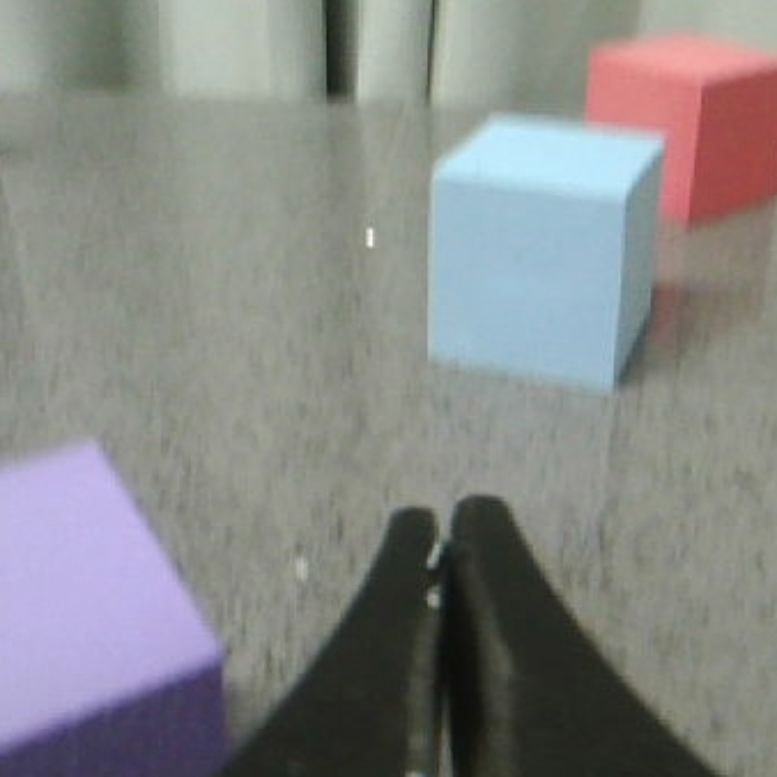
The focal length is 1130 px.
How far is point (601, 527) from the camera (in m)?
0.277
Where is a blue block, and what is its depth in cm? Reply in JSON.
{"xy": [541, 249], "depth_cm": 33.2}
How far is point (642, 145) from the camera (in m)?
0.360
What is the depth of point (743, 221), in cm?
46.8
